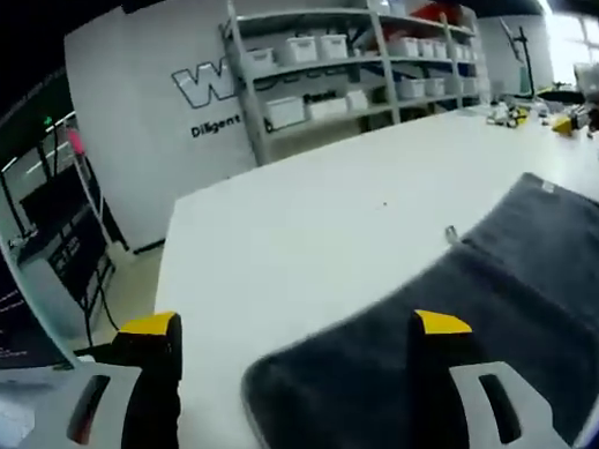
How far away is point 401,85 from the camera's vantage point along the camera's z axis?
8.811 feet

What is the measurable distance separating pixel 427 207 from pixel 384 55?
2377 millimetres

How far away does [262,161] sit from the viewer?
7.936 ft

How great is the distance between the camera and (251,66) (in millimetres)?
1742

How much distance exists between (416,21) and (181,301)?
350.0 centimetres

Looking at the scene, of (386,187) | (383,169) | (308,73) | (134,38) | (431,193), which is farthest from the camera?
(308,73)

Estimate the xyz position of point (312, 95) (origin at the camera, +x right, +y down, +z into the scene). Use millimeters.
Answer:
(150, -1430, 2449)

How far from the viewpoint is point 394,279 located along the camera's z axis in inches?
12.16

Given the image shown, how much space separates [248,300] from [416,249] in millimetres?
262

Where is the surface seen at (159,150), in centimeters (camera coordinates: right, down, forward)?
(-137.2, -70.8, 204.3)

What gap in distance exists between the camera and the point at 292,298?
0.327 m

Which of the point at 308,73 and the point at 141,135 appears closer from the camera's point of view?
the point at 141,135

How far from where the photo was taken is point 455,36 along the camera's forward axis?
8.531 feet

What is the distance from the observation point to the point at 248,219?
0.567 meters

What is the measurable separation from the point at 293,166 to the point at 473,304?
2.386ft

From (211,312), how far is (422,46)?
3443 mm

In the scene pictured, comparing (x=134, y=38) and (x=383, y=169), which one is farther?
(x=134, y=38)

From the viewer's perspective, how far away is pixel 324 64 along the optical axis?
5.947 feet

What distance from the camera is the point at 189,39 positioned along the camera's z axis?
1.742 metres

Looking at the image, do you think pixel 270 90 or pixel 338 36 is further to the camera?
pixel 270 90

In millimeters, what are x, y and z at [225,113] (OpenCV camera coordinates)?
(-743, -1110, 2206)

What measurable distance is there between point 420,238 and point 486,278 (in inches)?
5.34

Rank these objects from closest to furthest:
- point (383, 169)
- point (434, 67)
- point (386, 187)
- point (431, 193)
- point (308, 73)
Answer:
point (431, 193), point (386, 187), point (383, 169), point (308, 73), point (434, 67)
